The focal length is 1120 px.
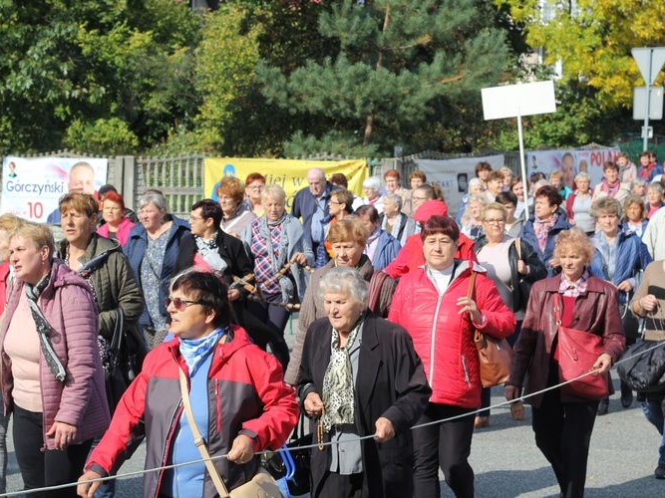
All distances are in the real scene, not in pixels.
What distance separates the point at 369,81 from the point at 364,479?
1669 centimetres

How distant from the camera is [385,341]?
4.97 m

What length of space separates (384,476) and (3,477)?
2384 millimetres

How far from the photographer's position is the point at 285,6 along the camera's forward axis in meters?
23.6

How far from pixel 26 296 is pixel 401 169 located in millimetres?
15149

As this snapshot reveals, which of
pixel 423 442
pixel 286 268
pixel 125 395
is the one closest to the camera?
pixel 125 395

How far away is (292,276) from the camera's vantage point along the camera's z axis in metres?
9.30

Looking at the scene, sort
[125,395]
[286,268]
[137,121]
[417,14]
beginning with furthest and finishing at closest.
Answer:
[137,121] > [417,14] > [286,268] > [125,395]

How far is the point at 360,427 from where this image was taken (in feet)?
16.3

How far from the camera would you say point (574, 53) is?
32.1 metres

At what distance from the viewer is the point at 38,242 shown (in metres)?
5.18

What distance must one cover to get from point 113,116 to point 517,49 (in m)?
12.2

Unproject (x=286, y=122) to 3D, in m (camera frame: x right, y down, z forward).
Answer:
(-0.98, -2.71, 23.79)

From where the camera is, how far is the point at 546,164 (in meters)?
24.9

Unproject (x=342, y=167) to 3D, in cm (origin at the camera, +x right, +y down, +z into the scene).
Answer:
(16, -133, 1822)

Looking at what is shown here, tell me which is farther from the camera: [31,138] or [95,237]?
[31,138]

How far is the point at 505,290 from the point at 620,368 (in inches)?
51.9

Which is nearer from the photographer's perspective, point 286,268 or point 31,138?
point 286,268

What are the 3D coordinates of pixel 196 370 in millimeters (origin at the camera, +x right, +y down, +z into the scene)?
(-514, 460, 4237)

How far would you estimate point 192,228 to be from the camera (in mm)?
8263

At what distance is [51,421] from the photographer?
5.11m

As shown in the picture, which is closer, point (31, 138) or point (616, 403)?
point (616, 403)

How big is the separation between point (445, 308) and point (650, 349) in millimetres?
2194
